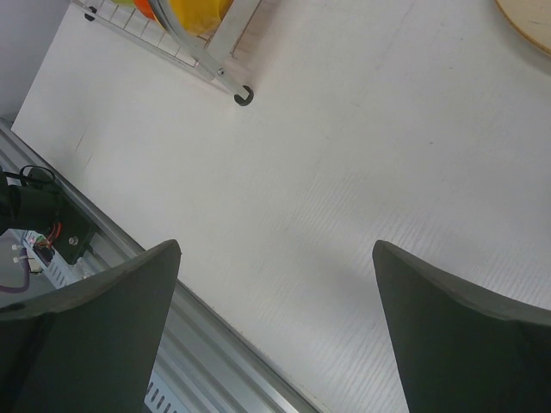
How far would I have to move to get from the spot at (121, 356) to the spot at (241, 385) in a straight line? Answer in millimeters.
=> 283 mm.
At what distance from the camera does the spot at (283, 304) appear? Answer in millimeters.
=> 340 mm.
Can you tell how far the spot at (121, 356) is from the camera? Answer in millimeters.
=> 97 mm.
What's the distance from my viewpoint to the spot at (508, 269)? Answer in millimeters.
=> 263 mm.
